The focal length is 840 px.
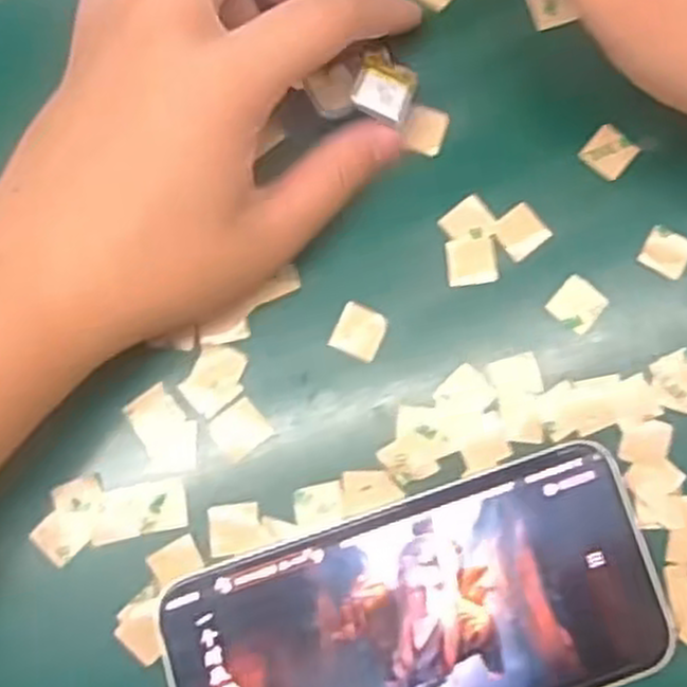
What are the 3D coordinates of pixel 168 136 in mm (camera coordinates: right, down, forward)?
(-48, -58, 237)

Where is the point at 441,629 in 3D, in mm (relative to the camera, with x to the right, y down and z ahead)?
(30, 85, 258)

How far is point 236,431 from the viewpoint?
0.278 metres

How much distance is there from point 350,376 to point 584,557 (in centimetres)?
9.2

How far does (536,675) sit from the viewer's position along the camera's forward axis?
25.3 centimetres

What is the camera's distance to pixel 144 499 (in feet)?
0.918

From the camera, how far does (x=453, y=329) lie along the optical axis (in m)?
0.275

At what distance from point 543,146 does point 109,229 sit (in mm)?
143

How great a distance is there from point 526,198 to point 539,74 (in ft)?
0.150

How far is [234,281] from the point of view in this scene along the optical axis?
0.839 feet

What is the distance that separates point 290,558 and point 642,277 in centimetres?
14.3

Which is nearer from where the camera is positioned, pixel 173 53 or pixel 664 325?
pixel 173 53

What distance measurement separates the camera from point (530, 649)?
10.02 inches

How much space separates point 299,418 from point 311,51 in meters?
0.115

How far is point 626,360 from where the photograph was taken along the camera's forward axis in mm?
267

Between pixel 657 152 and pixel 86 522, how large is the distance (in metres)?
0.222

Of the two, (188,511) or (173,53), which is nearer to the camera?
(173,53)

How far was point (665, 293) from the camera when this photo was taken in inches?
10.58

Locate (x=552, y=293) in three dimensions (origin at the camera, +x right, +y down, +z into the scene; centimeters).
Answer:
(7.0, -1.6, 27.3)

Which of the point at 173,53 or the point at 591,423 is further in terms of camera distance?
the point at 591,423

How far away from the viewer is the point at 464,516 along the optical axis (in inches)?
10.27
